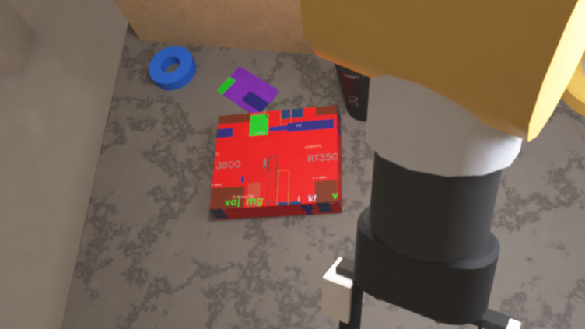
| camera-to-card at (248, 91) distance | 0.919 metres. |
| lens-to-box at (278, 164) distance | 0.807 metres. |
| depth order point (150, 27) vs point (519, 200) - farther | Point (150, 27). |
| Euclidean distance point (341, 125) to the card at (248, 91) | 0.159 metres. |
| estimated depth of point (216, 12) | 0.891 metres. |
